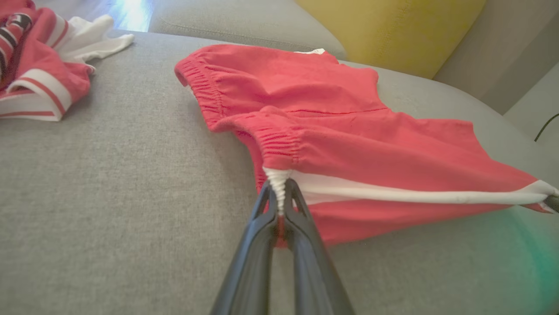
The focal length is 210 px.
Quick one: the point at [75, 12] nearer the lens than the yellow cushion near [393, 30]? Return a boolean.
false
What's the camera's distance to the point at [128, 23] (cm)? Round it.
It's about 123 centimetres away.
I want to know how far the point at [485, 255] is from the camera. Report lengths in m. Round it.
The point at [485, 255] sits about 0.19 metres away.
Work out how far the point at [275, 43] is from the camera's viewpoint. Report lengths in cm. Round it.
It's 55 centimetres away.
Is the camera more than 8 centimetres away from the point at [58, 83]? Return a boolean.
true
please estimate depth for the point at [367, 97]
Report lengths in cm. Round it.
I'd estimate 28 centimetres.
